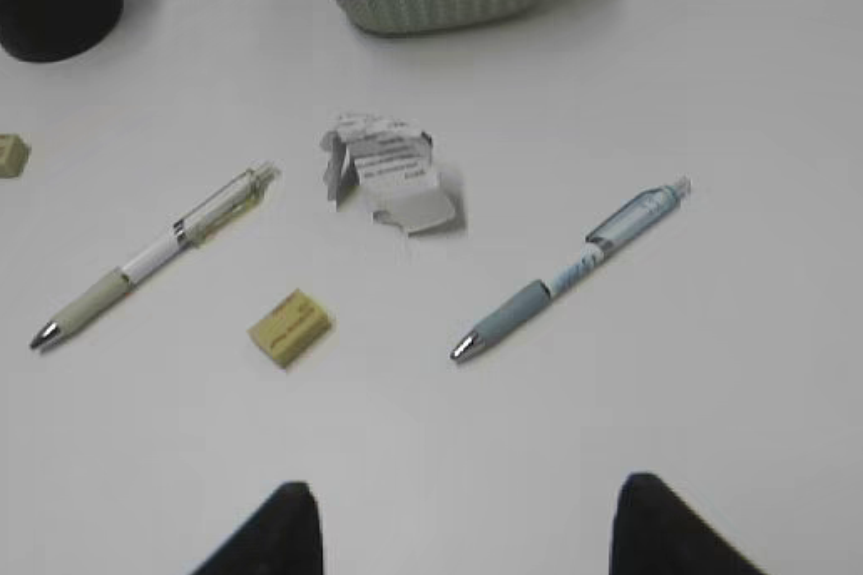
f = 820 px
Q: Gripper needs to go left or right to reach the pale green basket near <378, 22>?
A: left
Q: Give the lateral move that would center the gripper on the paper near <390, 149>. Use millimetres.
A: 31 mm to the left
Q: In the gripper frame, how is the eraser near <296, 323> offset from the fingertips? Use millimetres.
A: 74 mm to the left, 63 mm down, 251 mm forward
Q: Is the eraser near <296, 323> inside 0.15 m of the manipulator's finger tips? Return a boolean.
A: false
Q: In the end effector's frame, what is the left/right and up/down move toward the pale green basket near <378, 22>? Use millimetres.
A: 41 mm to the left, 59 mm up
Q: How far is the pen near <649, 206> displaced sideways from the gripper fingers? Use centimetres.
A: 9.1 cm to the right
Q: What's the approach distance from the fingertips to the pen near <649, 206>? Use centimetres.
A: ~28.4 cm
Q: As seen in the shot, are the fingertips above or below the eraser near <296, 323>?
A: below
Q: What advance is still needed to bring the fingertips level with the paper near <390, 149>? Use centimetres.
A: ~29.5 cm
